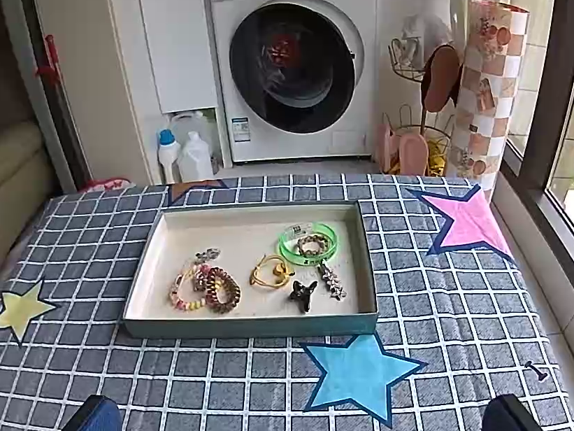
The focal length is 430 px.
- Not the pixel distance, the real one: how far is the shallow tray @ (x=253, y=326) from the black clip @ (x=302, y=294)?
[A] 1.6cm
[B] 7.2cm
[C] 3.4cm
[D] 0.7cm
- [B]
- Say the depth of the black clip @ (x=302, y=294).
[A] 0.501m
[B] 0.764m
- [A]
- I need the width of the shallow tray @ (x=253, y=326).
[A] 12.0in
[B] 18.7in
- [A]
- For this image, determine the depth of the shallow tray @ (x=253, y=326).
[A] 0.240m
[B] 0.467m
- [B]
